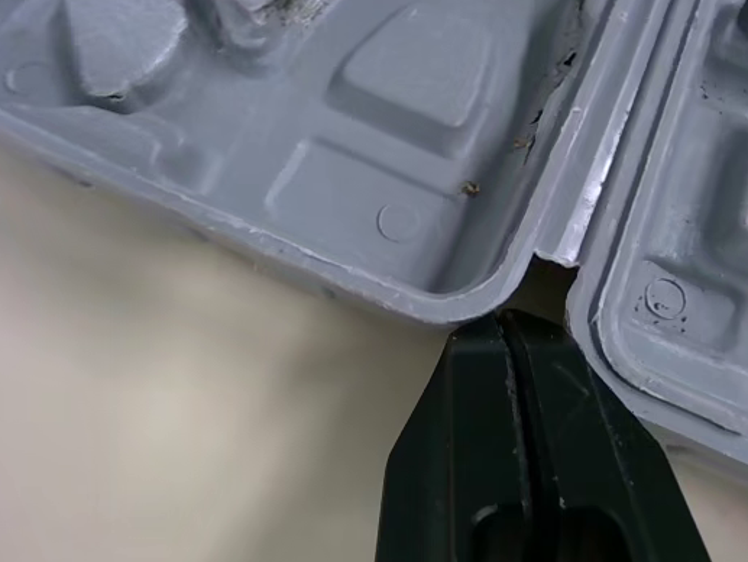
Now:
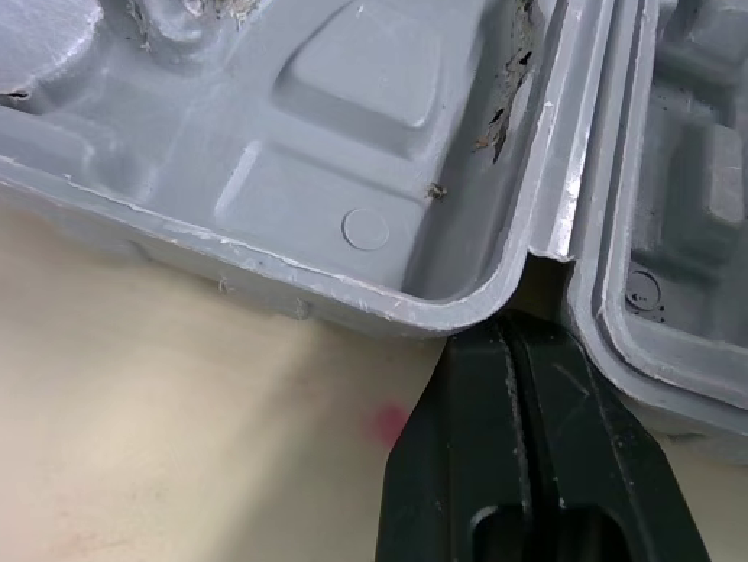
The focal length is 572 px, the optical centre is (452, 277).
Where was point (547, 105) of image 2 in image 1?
moved
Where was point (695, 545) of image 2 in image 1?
on the gripper
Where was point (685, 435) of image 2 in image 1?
on the gripper
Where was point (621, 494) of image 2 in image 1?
on the gripper
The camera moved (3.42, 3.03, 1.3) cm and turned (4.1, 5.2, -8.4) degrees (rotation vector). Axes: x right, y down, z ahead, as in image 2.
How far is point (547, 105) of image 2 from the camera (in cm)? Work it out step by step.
In image 1: it moved, so can't triangulate
Estimated depth ≈ 9.2 cm
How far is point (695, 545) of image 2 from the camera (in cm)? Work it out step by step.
In image 1: it moves with the camera, so can't triangulate
Estimated depth ≈ 5.5 cm
